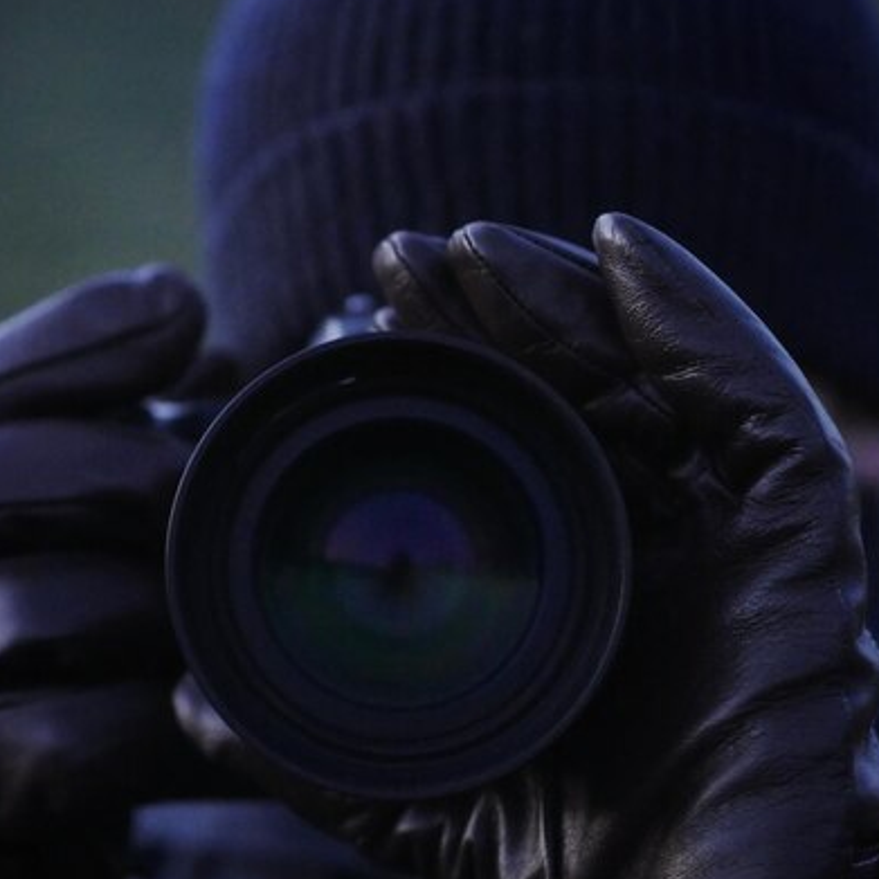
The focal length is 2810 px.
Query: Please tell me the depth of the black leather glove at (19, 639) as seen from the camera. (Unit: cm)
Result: The camera is 55.0 cm from the black leather glove at (19, 639).
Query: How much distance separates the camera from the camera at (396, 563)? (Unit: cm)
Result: The camera at (396, 563) sits about 51.0 cm away.
